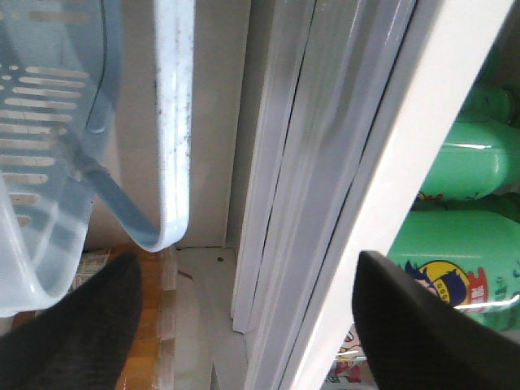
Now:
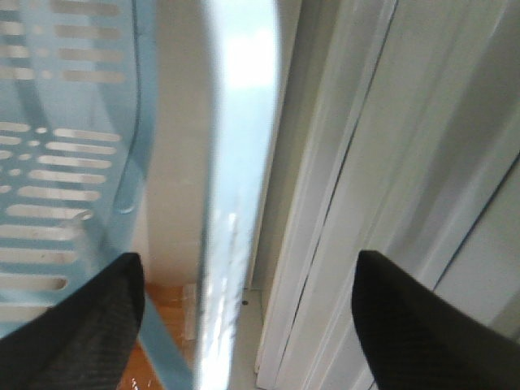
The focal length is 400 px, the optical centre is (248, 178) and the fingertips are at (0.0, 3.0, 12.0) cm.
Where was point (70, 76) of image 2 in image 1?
[38, 17]
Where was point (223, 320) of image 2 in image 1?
[177, 132]
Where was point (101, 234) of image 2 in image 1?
[76, 145]
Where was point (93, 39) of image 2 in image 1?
out of view
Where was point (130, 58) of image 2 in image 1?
[95, 2]
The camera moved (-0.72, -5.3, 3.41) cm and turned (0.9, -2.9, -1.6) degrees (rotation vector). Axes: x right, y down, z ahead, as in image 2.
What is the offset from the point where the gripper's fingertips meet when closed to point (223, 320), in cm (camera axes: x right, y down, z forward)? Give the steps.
Same point in image 1: (177, 132)
Lens distortion: small
With the camera's turn undone = (177, 132) rotated by (-0.9, 2.9, 1.6) degrees = (199, 137)
Disparity in y = 137 - 320 = -183 px
Pixels from centre = 137 - 178 = -41 px
Depth = (focal length * move down - pixels from centre * move ahead) / disparity = (400 * (-5.3) - (-41) * 3.41) / (-183) = (-2120 - (-139.81)) / (-183) = -1980.19 / (-183) = 10.8 cm
Right of the camera = (x - centre x) * depth / focal length = (223 - 248) * 10.8 / 400 = -0.7 cm
Down from the camera = (y - centre y) * depth / focal length = (320 - 178) * 10.8 / 400 = 3.8 cm
From the fingertips = (right, down, depth) - fingertips = (-0.7, 3.8, 10.8) - (0.0, 3.0, 12.0) = (-0.7, 0.8, -1.2) cm
Between the fingers? yes
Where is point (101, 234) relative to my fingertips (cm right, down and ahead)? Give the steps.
Same point in image 1: (76, 145)
Lens distortion: small
With the camera's turn undone = (76, 145) rotated by (-0.9, 2.9, 1.6) degrees = (101, 148)
Disparity in y = 148 - 234 = -86 px
Pixels from centre = 148 - 178 = -30 px
Depth = (focal length * move down - pixels from centre * move ahead) / disparity = (400 * (-5.3) - (-30) * 3.41) / (-86) = (-2120 - (-102.3)) / (-86) = -2017.7 / (-86) = 23.5 cm
Right of the camera = (x - centre x) * depth / focal length = (101 - 248) * 23.5 / 400 = -8.6 cm
Down from the camera = (y - centre y) * depth / focal length = (234 - 178) * 23.5 / 400 = 3.3 cm
From the fingertips = (right, down, depth) - fingertips = (-8.6, 3.3, 23.5) - (0.0, 3.0, 12.0) = (-8.6, 0.3, 11.5) cm
Between the fingers? no
